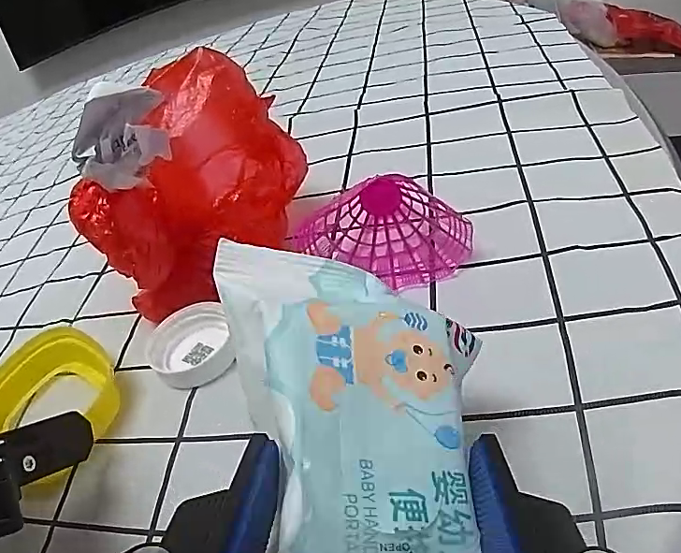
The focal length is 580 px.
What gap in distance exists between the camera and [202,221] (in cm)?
24.1

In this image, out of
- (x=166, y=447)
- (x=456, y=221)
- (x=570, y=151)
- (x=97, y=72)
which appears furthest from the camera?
(x=97, y=72)

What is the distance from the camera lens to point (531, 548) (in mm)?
77

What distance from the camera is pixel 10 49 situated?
148.4 centimetres

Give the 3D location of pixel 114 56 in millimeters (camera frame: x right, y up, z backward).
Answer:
(-681, 667, -1551)

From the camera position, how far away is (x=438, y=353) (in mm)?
122

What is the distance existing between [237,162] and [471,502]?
18.3 cm

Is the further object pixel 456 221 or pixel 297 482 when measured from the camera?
pixel 456 221

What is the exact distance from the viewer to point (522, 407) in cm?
17.3

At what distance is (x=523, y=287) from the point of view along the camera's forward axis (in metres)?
0.22

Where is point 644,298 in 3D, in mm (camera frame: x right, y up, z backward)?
(111, -7, -191)

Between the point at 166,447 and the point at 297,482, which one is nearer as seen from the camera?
the point at 297,482

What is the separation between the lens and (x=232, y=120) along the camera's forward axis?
233 millimetres

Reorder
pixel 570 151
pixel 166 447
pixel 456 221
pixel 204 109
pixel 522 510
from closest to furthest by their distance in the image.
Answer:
1. pixel 522 510
2. pixel 166 447
3. pixel 204 109
4. pixel 456 221
5. pixel 570 151

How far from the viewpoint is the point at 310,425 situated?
108 mm

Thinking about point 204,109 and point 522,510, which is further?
point 204,109

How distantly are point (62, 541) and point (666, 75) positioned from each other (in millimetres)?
1462

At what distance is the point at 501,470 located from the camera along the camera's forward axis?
101 millimetres

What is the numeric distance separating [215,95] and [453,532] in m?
0.19

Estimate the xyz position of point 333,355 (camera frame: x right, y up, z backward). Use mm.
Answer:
(-1, -16, -116)

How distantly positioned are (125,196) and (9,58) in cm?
181.2

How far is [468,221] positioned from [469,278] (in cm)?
3.8

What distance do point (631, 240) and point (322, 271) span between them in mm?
155
